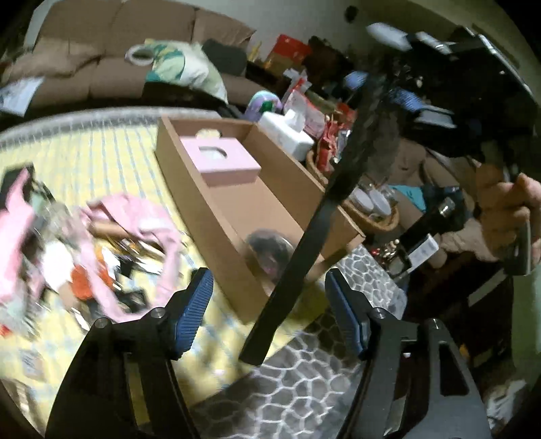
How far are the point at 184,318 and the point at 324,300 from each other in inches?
11.83

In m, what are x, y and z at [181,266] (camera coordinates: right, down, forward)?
(-0.115, 0.065, 0.253)

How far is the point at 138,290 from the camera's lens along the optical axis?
18.5cm

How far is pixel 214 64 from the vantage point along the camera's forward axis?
1170mm

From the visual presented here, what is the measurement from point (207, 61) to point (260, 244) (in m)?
1.174

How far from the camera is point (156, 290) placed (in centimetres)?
19.5

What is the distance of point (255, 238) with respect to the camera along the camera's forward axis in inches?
10.67

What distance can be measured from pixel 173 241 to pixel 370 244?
50.6 centimetres

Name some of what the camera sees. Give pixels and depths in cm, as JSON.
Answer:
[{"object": "pink box", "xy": [220, 162], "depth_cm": 37.8}, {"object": "brown cardboard box", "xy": [237, 247], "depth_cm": 20.9}]

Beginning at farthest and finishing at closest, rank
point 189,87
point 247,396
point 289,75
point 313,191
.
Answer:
point 289,75, point 189,87, point 313,191, point 247,396

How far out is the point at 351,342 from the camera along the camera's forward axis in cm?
6.7

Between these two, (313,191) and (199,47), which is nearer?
(313,191)

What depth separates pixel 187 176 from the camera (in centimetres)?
26.0

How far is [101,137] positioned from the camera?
0.322 metres

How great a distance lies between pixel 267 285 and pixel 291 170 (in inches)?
11.14

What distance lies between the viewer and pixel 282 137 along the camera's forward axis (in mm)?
572

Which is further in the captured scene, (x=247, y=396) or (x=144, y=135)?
(x=144, y=135)

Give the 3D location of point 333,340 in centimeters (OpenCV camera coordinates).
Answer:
(10.1, 19.3, 27.6)
